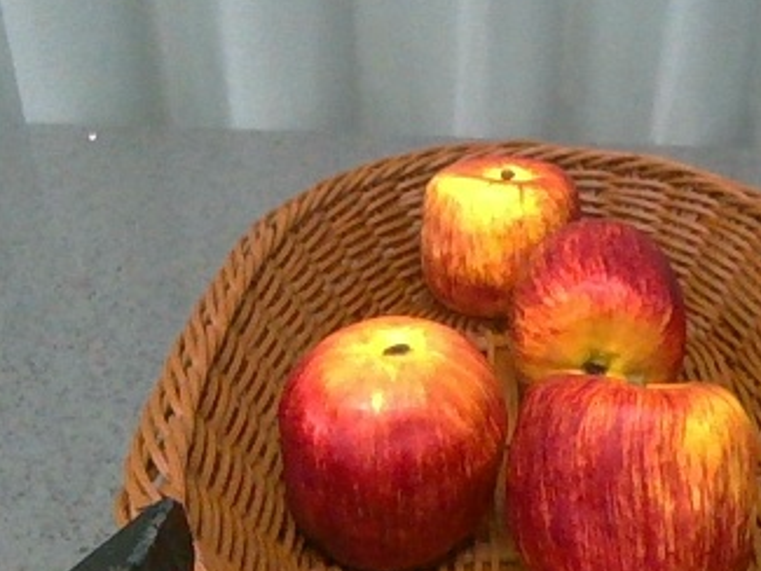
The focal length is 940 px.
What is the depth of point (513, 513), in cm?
26.0
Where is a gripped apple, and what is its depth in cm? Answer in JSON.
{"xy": [394, 403], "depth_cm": 25.7}
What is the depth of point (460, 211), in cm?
37.9
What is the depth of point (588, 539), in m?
0.24
